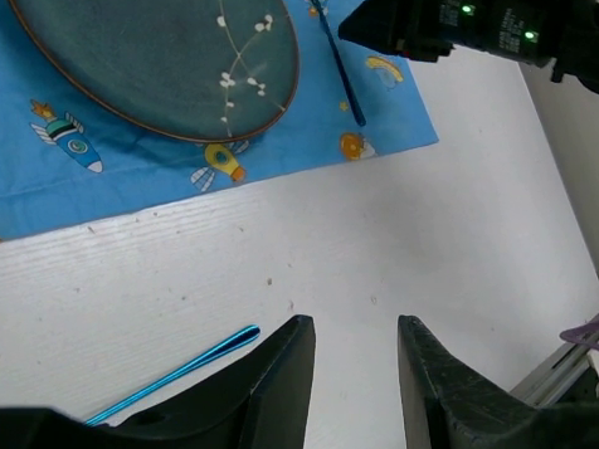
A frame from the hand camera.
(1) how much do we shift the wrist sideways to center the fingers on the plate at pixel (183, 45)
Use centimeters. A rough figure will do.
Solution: left 14 centimetres
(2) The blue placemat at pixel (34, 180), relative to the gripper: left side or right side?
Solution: left
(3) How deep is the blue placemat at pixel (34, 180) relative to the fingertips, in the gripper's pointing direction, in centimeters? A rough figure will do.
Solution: 15 centimetres
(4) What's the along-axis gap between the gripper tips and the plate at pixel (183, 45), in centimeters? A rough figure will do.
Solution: 30 centimetres
